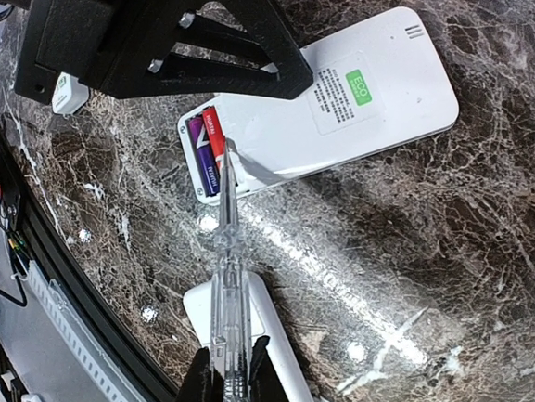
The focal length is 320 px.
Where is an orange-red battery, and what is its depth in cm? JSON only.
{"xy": [210, 115], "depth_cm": 16.0}
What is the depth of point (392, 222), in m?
0.132
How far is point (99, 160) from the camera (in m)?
0.240
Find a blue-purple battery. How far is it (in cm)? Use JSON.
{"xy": [210, 175], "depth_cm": 16.5}
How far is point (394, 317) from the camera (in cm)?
13.5
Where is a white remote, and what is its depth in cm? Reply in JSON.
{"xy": [266, 323], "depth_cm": 15.6}
